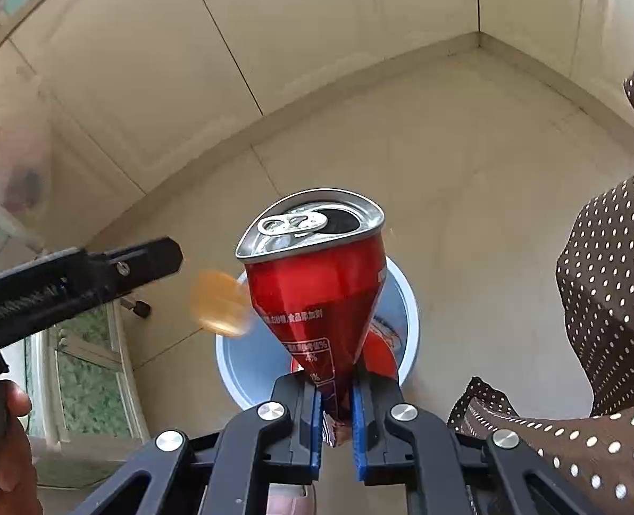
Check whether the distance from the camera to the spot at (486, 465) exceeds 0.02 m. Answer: yes
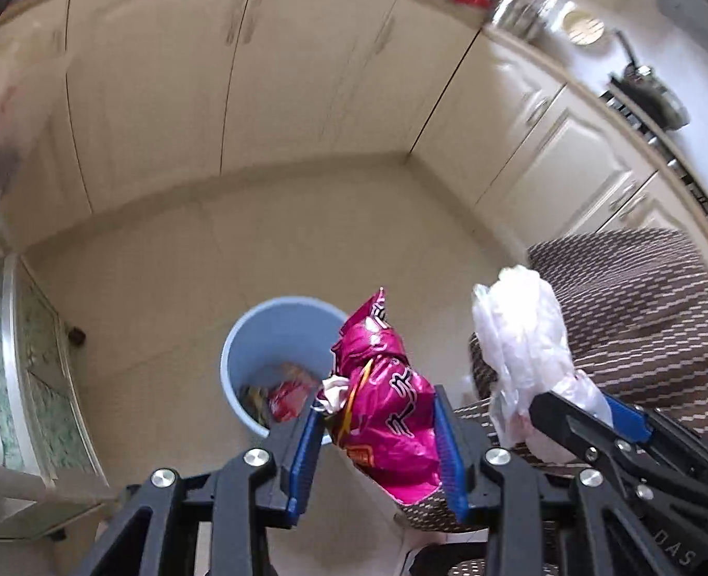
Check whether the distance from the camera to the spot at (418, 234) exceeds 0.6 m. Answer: yes
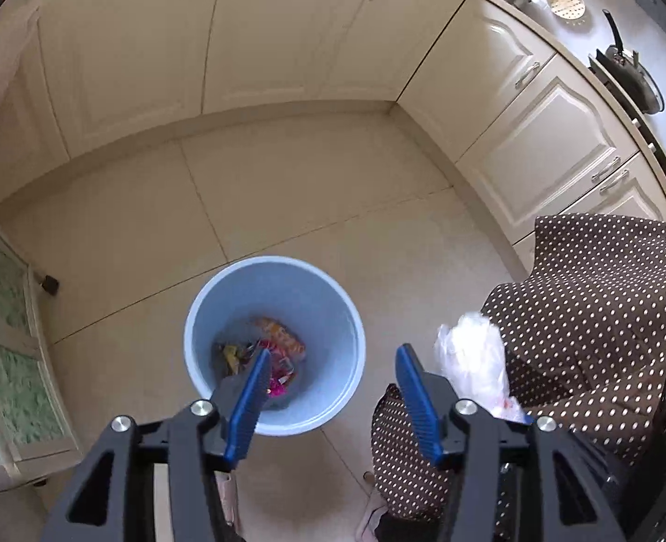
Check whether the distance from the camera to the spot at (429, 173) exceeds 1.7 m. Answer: no
